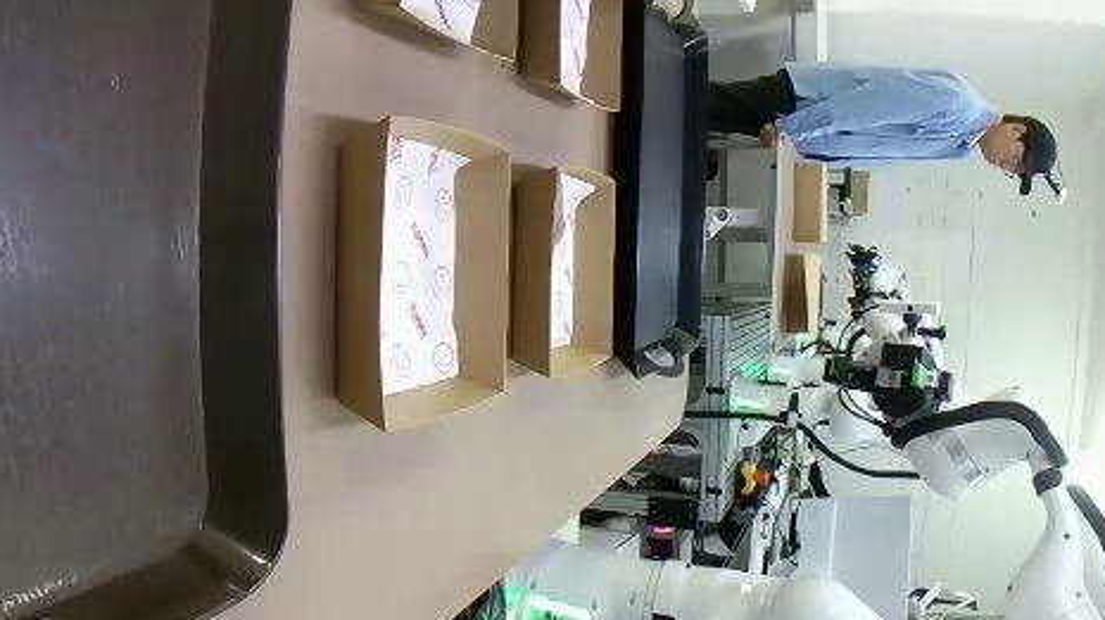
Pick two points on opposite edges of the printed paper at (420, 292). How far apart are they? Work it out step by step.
Real span ≈ 12.9 cm
Edge pixels: (416, 384), (427, 145)
Apparent span = √((427 - 416)² + (384 - 145)²) = 239 px
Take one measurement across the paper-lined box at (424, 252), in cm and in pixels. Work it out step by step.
Real span ≈ 15.6 cm
Edge pixels: (424, 122), (424, 421)
Apparent span = 421 - 122 = 299 px
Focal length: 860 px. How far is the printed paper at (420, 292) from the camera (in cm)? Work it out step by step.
Depth = focal length × real span / apparent span = 860 × 12.9 / 239 = 46.4 cm
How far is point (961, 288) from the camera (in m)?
4.423
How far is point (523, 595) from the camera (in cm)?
99.0
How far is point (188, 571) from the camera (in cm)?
28.6
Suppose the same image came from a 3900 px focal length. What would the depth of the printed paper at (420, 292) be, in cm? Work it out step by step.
Depth = focal length × real span / apparent span = 3900 × 12.9 / 239 = 210.5 cm
